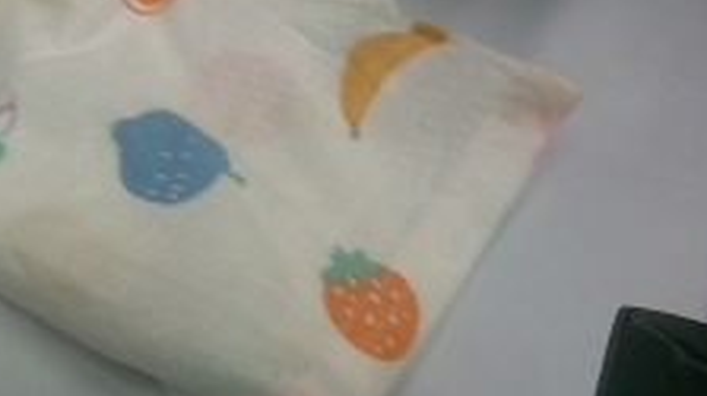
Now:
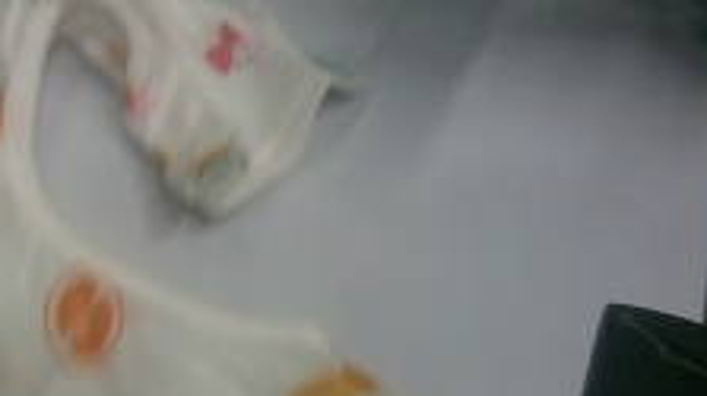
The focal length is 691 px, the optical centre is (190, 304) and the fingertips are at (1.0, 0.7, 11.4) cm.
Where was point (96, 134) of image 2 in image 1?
out of view
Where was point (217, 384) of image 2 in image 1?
[282, 32]
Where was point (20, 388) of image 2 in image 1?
[83, 15]
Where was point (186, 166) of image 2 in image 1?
out of view
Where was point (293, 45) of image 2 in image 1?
out of view
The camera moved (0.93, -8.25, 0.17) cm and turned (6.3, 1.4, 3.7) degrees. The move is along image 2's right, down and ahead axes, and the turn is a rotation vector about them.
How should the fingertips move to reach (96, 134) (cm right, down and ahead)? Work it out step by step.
In image 1: out of view, so can't triangulate
Depth by eye ≈ 26.0 cm
Right of the camera = (x − centre x) × depth ÷ focal length = (96 − 190) × 26.0 ÷ 691 = -3.5 cm
Down from the camera = (y − centre y) × depth ÷ focal length = (134 − 304) × 26.0 ÷ 691 = -6.4 cm
Offset = (right, down, depth) − fingertips = (-3.5, -6.4, 26.0) − (1.0, 0.7, 11.4) = (-4.5, -7.1, 14.6) cm
Between the fingers? no
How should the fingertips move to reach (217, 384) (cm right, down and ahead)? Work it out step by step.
In image 1: (282, 32)
Lens distortion: small
With the camera's turn undone = (282, 32) rotated by (-6.3, -1.4, -3.7) degrees = (247, 112)
Shift in y = 112 − 384 = -272 px
Pixels from centre = 112 − 304 = -192 px
Depth = (focal length × move down − pixels from centre × move ahead) ÷ shift = (691 × (-8.25) − (-192) × 0.17) ÷ (-272) = (-5700.75 − (-32.64)) ÷ (-272) = -5668.11 ÷ (-272) = 20.8 cm
Right of the camera = (x − centre x) × depth ÷ focal length = (217 − 190) × 20.8 ÷ 691 = 0.8 cm
Down from the camera = (y − centre y) × depth ÷ focal length = (384 − 304) × 20.8 ÷ 691 = 2.4 cm
Offset = (right, down, depth) − fingertips = (0.8, 2.4, 20.8) − (1.0, 0.7, 11.4) = (-0.2, 1.7, 9.4) cm
Between the fingers? no
